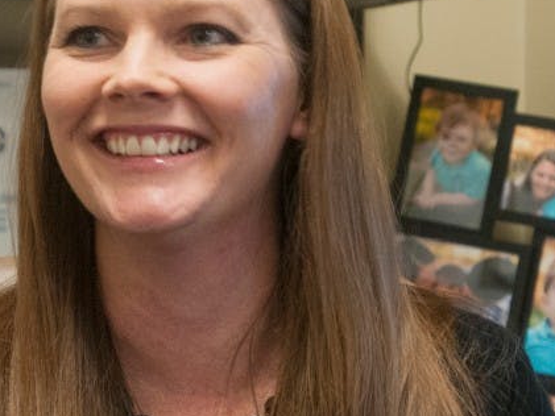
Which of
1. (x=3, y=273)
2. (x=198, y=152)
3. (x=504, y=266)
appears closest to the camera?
(x=198, y=152)

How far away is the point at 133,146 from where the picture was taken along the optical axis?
3.97ft

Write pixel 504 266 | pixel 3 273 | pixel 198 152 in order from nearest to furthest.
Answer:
pixel 198 152
pixel 3 273
pixel 504 266

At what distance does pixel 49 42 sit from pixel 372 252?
0.98 feet

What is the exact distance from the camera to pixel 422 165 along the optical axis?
243cm

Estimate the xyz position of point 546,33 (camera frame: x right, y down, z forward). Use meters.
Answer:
(0.39, -0.26, 2.52)

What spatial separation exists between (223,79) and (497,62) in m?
1.39

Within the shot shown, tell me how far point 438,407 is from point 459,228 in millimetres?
1083

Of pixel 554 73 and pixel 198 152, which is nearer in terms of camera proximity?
pixel 198 152

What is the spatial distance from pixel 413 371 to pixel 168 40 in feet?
1.08

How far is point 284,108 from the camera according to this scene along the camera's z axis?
1.29 metres

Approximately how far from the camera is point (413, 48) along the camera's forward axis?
2500 mm

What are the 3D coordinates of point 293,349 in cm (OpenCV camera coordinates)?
(1, 11, 132)

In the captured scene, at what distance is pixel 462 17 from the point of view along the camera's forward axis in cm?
254

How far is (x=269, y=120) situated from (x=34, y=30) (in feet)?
0.68

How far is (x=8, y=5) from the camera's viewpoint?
7.47ft

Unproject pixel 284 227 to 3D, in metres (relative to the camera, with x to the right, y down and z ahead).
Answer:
(0.01, 0.02, 1.37)

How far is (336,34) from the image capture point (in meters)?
1.31

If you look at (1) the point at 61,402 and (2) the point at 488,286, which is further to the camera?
(2) the point at 488,286

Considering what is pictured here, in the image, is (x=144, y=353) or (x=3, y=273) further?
(x=3, y=273)

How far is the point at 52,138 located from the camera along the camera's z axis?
127 cm

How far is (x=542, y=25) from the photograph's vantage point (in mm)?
2531

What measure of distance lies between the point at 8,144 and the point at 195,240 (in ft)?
3.30
